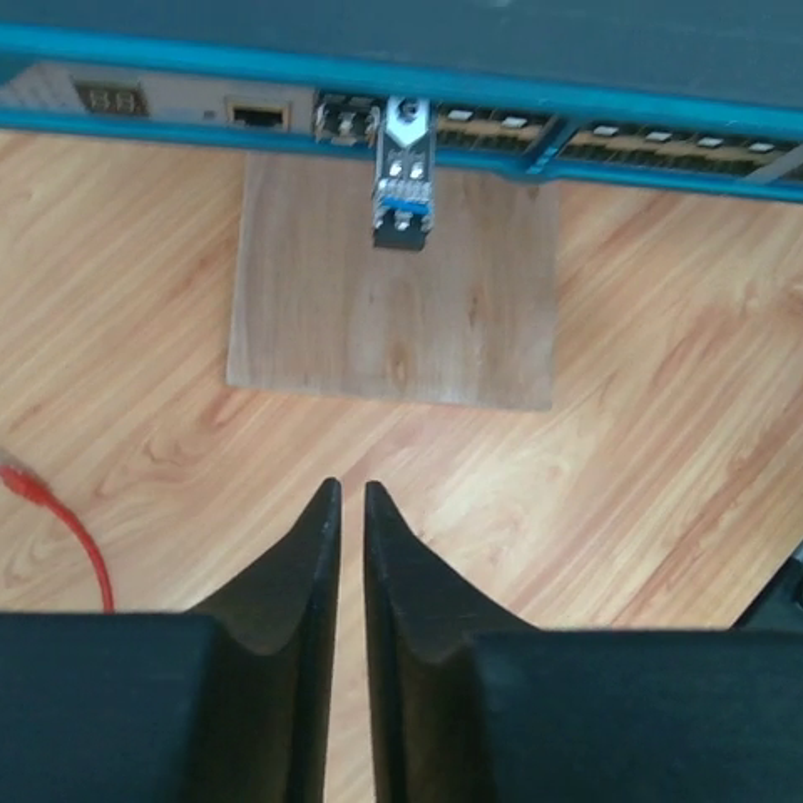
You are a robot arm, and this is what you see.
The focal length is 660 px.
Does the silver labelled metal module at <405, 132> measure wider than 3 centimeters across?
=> No.
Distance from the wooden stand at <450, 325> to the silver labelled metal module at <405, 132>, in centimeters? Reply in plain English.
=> Measured in 3D, the distance from the silver labelled metal module at <405, 132> to the wooden stand at <450, 325> is 30.1 centimeters.
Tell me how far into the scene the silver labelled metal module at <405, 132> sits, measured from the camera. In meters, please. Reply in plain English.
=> The camera is separated from the silver labelled metal module at <405, 132> by 0.150 meters.
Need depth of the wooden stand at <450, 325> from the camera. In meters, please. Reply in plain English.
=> Relative to the camera, the wooden stand at <450, 325> sits at a depth of 0.447 meters.
